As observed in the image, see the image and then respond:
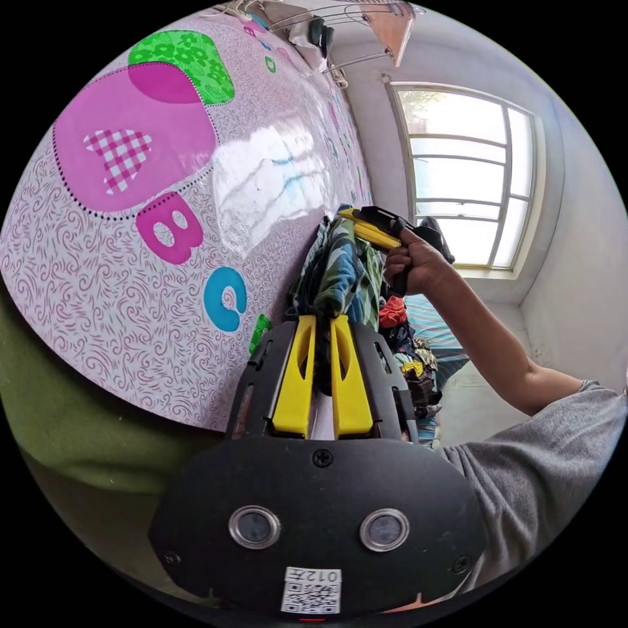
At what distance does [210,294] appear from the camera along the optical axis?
4.57 inches

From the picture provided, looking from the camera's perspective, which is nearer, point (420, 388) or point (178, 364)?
point (178, 364)

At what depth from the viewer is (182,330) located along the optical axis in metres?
0.09

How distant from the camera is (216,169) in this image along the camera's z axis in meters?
0.11

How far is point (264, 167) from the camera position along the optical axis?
168 mm

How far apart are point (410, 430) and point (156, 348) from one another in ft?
0.42

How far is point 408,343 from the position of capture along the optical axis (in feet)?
5.04

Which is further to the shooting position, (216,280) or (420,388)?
(420,388)

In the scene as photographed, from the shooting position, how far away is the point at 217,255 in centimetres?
12.2

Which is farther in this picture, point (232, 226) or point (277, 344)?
point (232, 226)

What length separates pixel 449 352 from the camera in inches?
72.91

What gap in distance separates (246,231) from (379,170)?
2.21 meters

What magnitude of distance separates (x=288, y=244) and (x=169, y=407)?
0.21 metres

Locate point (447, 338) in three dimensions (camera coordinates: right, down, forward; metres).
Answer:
(1.585, 0.233, 1.887)

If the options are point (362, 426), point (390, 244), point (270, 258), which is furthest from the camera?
point (390, 244)

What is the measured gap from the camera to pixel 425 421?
5.157 feet

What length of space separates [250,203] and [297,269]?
10.6 centimetres

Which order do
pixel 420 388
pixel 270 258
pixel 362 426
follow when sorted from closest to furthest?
pixel 362 426 → pixel 270 258 → pixel 420 388

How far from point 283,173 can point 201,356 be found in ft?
0.82

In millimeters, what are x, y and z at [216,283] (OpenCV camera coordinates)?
(-74, -26, 122)

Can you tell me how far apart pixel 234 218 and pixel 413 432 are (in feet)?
0.62

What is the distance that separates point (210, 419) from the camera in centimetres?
10.5

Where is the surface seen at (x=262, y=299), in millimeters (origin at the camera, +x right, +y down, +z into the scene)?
(-53, -19, 173)
